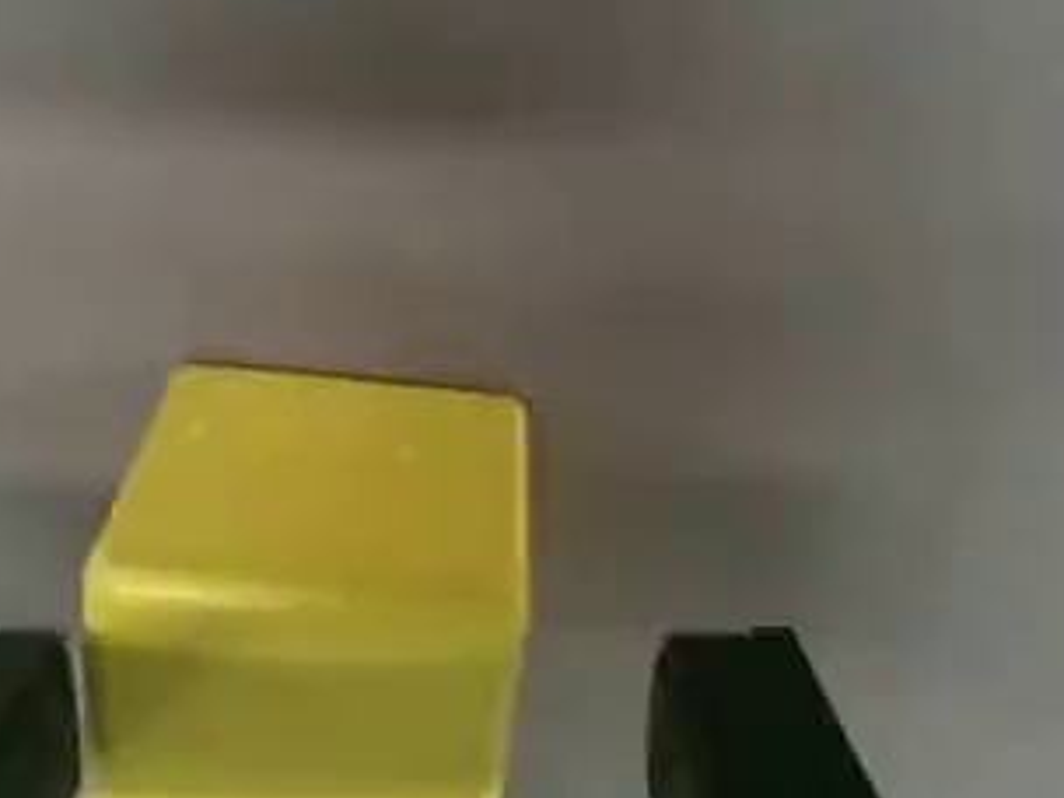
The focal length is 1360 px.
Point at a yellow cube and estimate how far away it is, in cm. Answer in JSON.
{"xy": [302, 579], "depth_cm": 14.8}
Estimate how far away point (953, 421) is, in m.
0.191
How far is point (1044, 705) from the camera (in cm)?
21.1
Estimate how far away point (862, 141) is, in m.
0.175
